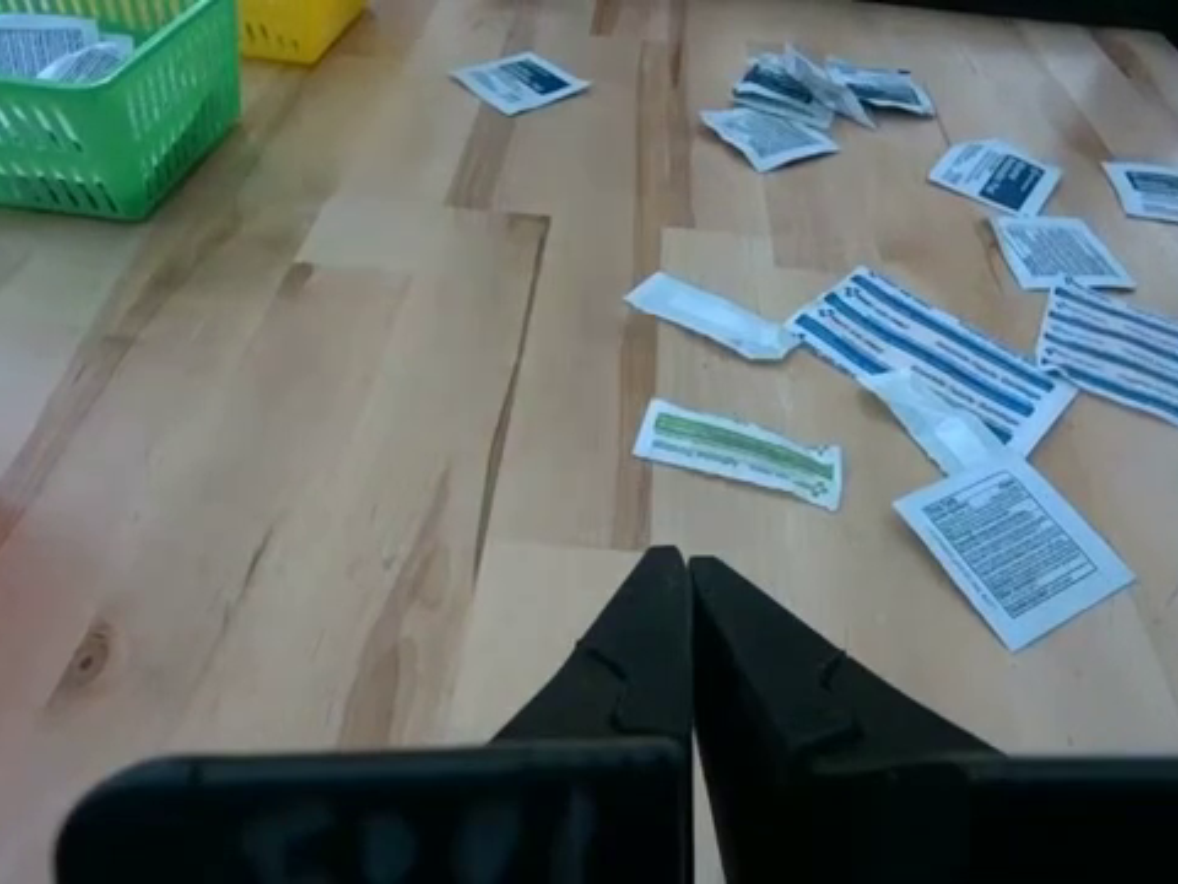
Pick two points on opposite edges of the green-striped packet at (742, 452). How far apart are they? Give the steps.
Real size ≈ 6.0 cm
Edges: (643, 425), (839, 479)
Size in the image = √((839 - 643)² + (479 - 425)²) = 203 px
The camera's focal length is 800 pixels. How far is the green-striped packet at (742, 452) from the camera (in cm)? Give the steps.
Depth = focal length · real size / size in the image = 800 · 6.0 / 203 = 23.6 cm
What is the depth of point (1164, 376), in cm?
27.5
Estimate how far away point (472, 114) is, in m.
0.364
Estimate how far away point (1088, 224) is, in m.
0.342
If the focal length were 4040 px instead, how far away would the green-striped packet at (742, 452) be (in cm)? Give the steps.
Depth = focal length · real size / size in the image = 4040 · 6.0 / 203 = 119.4 cm
